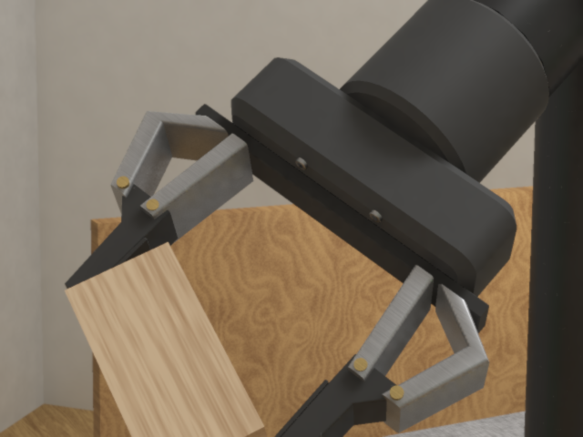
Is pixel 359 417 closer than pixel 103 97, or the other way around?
pixel 359 417

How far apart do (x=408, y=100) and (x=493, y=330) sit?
825 millimetres

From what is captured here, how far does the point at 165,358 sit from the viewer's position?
1.235 feet

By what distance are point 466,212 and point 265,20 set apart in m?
3.040

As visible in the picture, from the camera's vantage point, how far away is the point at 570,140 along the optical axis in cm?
62.1

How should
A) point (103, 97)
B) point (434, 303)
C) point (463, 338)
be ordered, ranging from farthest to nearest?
point (103, 97) > point (434, 303) > point (463, 338)

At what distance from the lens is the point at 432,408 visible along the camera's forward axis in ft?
1.298

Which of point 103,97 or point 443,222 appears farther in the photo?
point 103,97

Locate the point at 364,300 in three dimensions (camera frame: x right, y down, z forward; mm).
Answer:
(70, 79, 1129)

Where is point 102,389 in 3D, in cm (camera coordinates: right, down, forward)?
(-16.3, 14.8, 102.4)

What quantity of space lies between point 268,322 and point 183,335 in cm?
70.9

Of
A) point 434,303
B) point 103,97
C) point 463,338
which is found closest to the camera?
point 463,338

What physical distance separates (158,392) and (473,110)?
149mm

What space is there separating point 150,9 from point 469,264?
10.463 feet

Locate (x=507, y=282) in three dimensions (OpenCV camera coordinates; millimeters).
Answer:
(220, 65, 1204)

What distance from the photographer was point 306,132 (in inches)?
16.64

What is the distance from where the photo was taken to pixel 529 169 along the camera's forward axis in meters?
3.240

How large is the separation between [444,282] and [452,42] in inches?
3.45

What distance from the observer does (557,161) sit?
0.628 meters

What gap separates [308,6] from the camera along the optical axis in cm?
334.2

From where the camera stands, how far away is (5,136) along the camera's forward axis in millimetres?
3495

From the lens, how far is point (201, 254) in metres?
1.042
